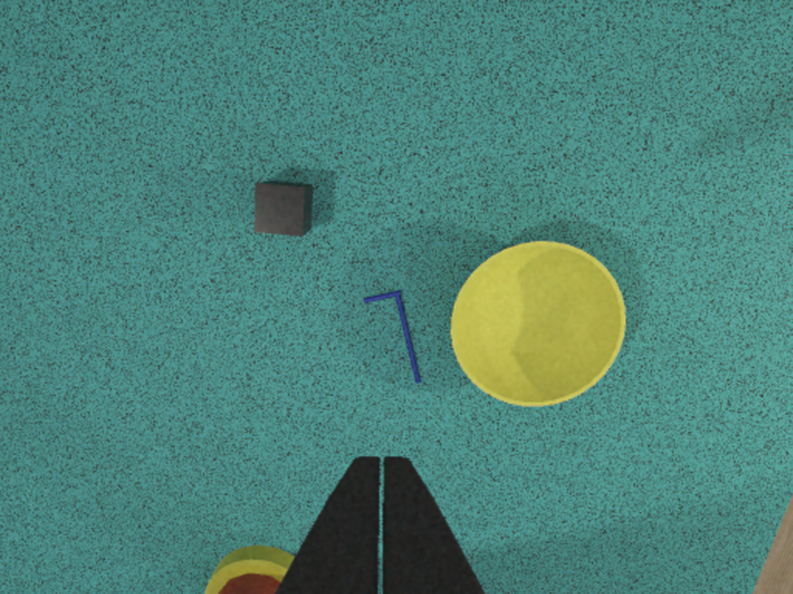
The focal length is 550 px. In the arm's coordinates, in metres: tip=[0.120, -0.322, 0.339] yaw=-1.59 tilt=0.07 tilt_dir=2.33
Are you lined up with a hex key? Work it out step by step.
Hex key: at (405, 327)
Where the gripper would land: (401, 265)
Gap right in the picture ≈ 0.004 m
Gap up in the picture ≈ -0.046 m
Picture right, in the arm's axes = (cos(yaw), sin(yaw)) = (cos(-1.59), sin(-1.59)) = (-0.019, -1.000)
Picture up, in the arm's axes = (-sin(yaw), cos(yaw)) = (1.000, -0.019)
Move = gap right × picture right + gap up × picture up = 0.004 × (-0.019, -1.000) + (-0.046) × (1.000, -0.019) = (-0.046, -0.003) m
Goal = tip + move = (0.120, -0.322) + (-0.046, -0.003) = (0.074, -0.325) m
Distance to move = √((-0.046)² + (-0.003)²) = 0.046 m
Lined up (within 0.02 m)? 0.046 ≥ 0.02, so no
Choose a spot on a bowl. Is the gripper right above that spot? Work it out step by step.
Bowl: at (538, 324)
Where the gripper would land: (401, 265)
Gap right in the picture ≈ 0.103 m
Gap up in the picture ≈ -0.041 m
Picture right, in the arm's axes = (cos(yaw), sin(yaw)) = (cos(-1.59), sin(-1.59)) = (-0.019, -1.000)
Picture up, in the arm's axes = (-sin(yaw), cos(yaw)) = (1.000, -0.019)
Move = gap right × picture right + gap up × picture up = 0.103 × (-0.019, -1.000) + (-0.041) × (1.000, -0.019) = (-0.043, -0.102) m
Goal = tip + move = (0.120, -0.322) + (-0.043, -0.102) = (0.077, -0.424) m
Distance to move = √((-0.043)² + (-0.102)²) = 0.111 m
Lined up (within 0.02 m)? 0.111 ≥ 0.02, so no
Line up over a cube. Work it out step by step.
Cube: at (282, 208)
Where the gripper would land: (401, 265)
Gap right in the picture ≈ -0.079 m
Gap up in the picture ≈ 0.043 m
Picture right, in the arm's axes = (cos(yaw), sin(yaw)) = (cos(-1.59), sin(-1.59)) = (-0.019, -1.000)
Picture up, in the arm's axes = (-sin(yaw), cos(yaw)) = (1.000, -0.019)
Move = gap right × picture right + gap up × picture up = -0.079 × (-0.019, -1.000) + 0.043 × (1.000, -0.019) = (0.045, 0.078) m
Goal = tip + move = (0.120, -0.322) + (0.045, 0.078) = (0.165, -0.244) m
Distance to move = √(0.045² + 0.078²) = 0.090 m
Lined up to begin with (within 0.02 m)? 0.090 ≥ 0.02, so no
